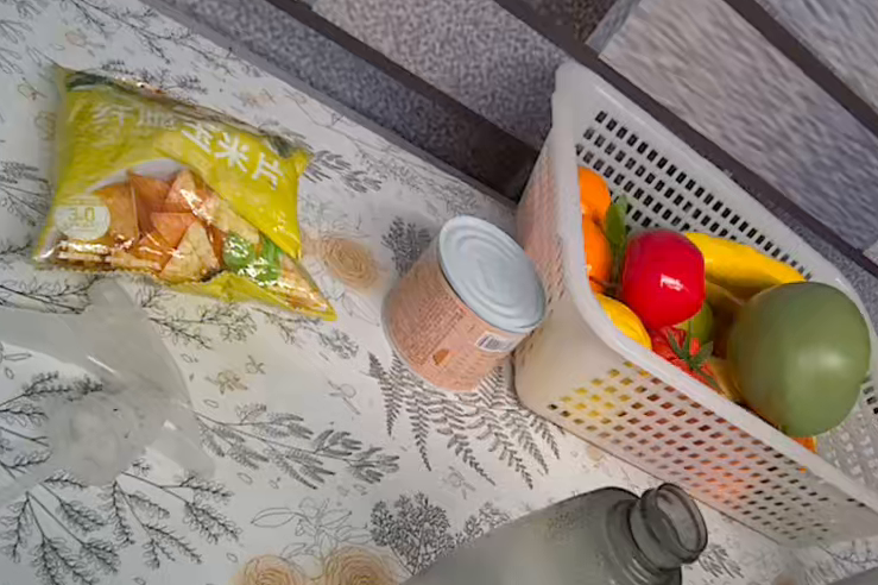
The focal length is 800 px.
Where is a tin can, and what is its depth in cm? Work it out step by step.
Position in the image: (463, 307)
Endpoints: (408, 363), (518, 246)
Apparent size = sqrt((518 - 408)^2 + (363 - 246)^2) = 161 px
True size ≈ 9.1 cm
Depth = focal length * true size / apparent size = 800 * 9.1 / 161 = 45.2 cm
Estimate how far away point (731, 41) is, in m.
0.597
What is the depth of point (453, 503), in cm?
42.6
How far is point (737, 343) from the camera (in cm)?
54.9
